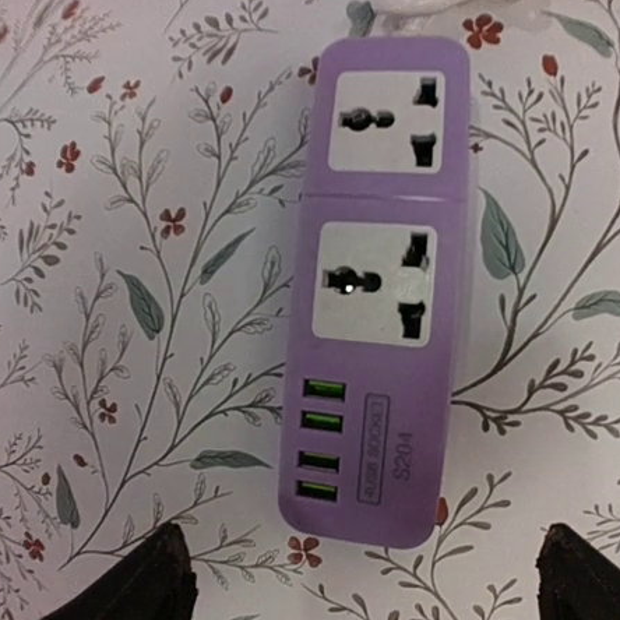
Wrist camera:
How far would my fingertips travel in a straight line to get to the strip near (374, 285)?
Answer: 7.2 cm
